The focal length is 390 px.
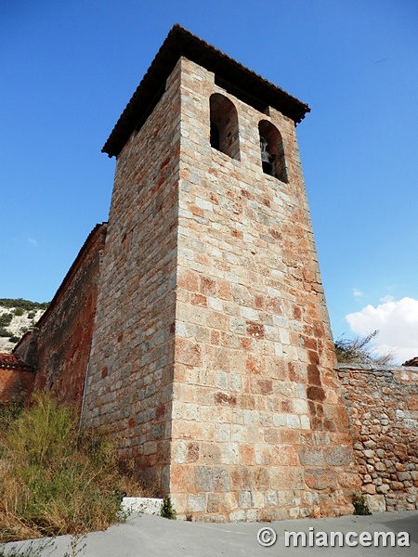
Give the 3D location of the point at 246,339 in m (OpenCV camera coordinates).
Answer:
(0.50, 0.80, 5.18)

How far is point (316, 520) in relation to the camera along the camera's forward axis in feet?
14.9

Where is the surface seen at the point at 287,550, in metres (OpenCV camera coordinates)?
(0.67, 2.32, 3.35)

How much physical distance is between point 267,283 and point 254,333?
35.3 inches

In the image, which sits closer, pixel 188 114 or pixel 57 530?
pixel 57 530

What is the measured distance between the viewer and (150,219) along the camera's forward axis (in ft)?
20.6

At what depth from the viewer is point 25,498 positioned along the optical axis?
3150mm

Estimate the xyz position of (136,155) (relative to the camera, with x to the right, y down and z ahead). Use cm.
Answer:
(-148, -249, 793)

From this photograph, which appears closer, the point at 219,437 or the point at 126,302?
the point at 219,437

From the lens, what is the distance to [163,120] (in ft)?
22.7

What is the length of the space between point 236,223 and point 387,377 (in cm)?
344

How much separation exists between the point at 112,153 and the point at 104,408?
19.6 ft

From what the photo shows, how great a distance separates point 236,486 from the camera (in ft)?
14.1

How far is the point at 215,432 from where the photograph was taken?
4.41m

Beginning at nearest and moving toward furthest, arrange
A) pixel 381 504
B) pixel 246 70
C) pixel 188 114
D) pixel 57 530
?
pixel 57 530, pixel 381 504, pixel 188 114, pixel 246 70

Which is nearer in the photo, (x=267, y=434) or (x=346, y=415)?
(x=267, y=434)

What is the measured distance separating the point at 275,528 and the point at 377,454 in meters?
2.39

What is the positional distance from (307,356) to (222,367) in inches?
62.4

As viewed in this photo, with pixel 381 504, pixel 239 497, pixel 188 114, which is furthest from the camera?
pixel 188 114

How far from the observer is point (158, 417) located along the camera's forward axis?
4.46 metres

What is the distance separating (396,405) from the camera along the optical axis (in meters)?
6.06

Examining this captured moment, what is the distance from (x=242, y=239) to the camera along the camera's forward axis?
5.89m

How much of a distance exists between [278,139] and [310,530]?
266 inches
